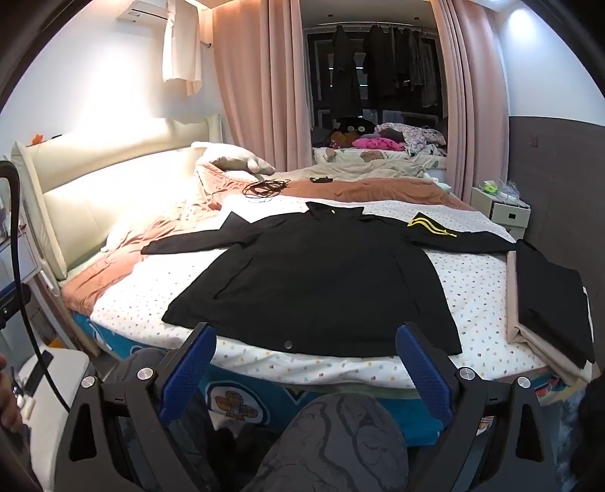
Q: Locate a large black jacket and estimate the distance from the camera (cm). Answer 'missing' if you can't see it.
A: (314, 276), 55.1 centimeters
